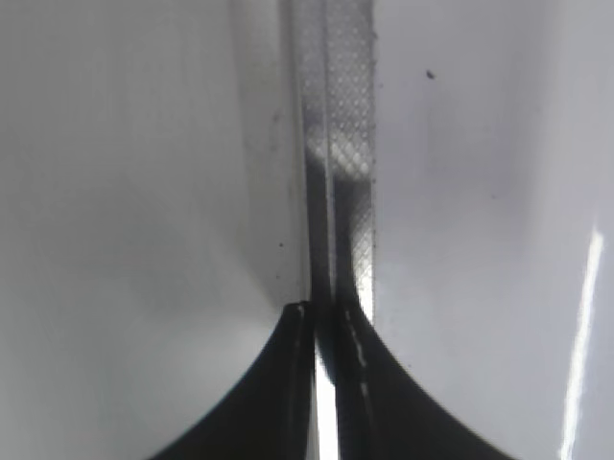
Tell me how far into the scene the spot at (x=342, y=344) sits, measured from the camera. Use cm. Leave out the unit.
9.8

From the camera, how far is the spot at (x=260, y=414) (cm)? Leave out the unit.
7.2

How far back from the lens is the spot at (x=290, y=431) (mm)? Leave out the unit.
70

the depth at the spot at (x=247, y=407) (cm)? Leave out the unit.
7.4

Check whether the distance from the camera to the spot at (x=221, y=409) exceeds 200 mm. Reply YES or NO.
NO

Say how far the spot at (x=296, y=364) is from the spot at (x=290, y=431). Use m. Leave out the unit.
0.019

